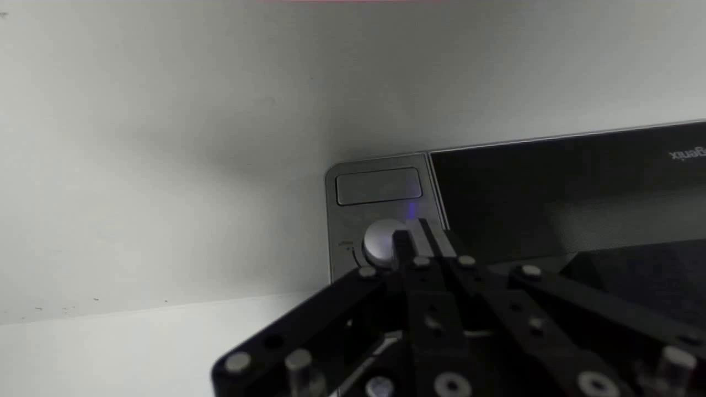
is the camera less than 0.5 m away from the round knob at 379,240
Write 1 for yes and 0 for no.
1
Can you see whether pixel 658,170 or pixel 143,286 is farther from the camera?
pixel 143,286
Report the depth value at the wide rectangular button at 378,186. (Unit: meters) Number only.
0.266
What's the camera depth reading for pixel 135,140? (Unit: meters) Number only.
0.263
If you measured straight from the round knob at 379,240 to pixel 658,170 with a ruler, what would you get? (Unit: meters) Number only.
0.200
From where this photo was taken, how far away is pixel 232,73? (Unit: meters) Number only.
0.223
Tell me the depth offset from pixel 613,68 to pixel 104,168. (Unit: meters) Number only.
0.042
